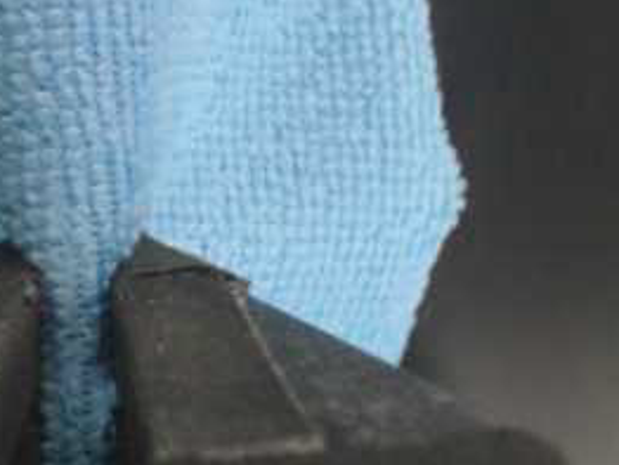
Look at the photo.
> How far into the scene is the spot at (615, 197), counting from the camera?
About 324 mm.
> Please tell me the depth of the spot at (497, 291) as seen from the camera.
It's about 327 mm away.
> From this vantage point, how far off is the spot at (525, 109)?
The camera is 315 mm from the spot at (525, 109).
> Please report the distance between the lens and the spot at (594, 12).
The spot at (594, 12) sits about 311 mm away.
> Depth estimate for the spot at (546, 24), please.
311 mm.
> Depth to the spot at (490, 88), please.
Somewhere near 313 mm.
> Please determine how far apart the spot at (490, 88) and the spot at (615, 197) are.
About 36 mm.
